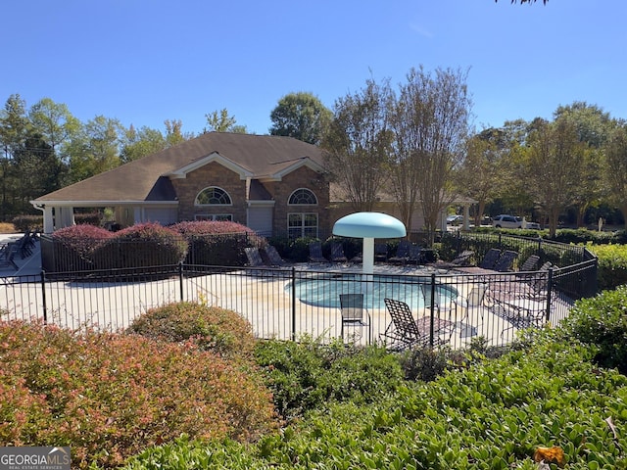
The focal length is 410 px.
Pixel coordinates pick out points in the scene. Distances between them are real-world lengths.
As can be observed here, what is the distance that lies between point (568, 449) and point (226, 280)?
41.8 feet

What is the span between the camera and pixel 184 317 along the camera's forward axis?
6379 millimetres

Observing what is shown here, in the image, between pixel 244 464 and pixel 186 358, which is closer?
pixel 244 464

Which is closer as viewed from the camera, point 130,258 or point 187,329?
point 187,329

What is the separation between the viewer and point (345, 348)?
666 centimetres

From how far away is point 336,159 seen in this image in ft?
72.5

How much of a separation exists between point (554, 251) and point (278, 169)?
1417 centimetres

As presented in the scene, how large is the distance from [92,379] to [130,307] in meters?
7.83

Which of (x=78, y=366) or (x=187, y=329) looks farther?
(x=187, y=329)

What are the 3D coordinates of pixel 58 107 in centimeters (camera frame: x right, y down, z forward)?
(-3128, -1567, 5000)

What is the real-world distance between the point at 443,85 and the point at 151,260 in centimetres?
1566

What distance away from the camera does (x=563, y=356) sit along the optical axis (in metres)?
3.93

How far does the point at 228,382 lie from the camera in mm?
4223

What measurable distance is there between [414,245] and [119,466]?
56.6 ft

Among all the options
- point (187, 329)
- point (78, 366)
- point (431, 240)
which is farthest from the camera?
point (431, 240)

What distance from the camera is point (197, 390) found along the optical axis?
3.86m

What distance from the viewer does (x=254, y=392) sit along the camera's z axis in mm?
4281

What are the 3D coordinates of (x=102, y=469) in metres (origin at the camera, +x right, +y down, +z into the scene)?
(-1.45, 1.61, 2.79)

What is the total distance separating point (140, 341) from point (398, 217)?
73.1 ft

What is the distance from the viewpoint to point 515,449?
2484 mm

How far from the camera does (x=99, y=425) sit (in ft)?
9.91

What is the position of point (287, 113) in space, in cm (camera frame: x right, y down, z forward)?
(-328, -1542, 5156)

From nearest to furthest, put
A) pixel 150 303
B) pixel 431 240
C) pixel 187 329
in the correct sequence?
1. pixel 187 329
2. pixel 150 303
3. pixel 431 240
